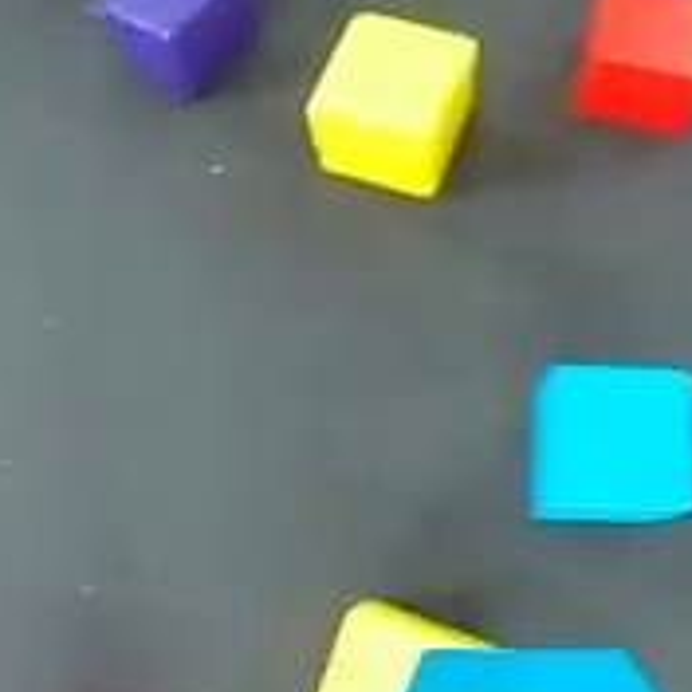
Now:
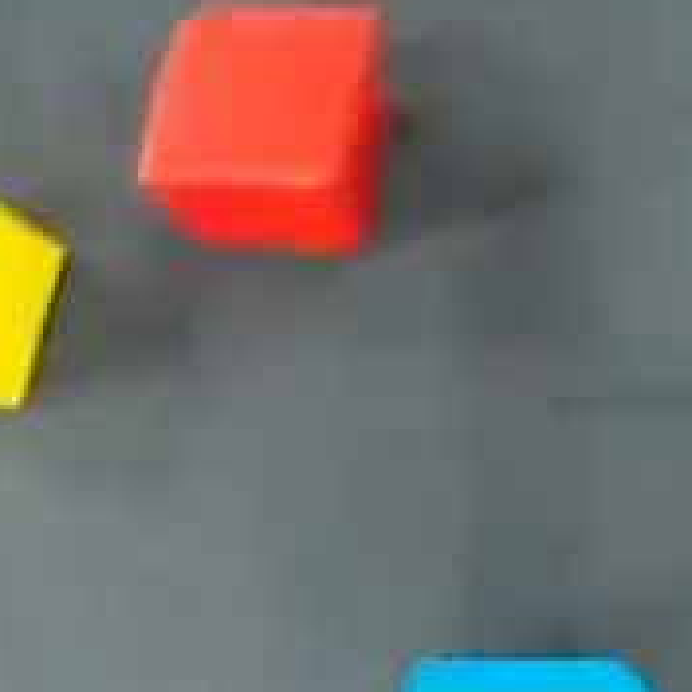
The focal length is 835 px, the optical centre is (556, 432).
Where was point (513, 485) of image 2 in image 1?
out of view
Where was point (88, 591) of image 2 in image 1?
[481, 325]
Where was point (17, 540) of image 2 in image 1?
[420, 287]
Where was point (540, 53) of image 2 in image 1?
out of view
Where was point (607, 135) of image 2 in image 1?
out of view
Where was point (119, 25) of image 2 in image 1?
out of view
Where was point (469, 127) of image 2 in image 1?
out of view
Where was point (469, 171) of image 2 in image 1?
out of view
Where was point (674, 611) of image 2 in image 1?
out of view
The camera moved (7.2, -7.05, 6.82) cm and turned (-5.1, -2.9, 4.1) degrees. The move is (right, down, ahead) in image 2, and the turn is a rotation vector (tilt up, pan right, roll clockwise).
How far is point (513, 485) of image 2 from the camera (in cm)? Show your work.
In image 1: out of view, so can't triangulate
Depth by eye ≈ 13.5 cm
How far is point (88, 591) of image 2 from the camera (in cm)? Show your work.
In image 1: (481, 325)
Lens distortion: too large to triangulate
Depth by eye ≈ 12.8 cm
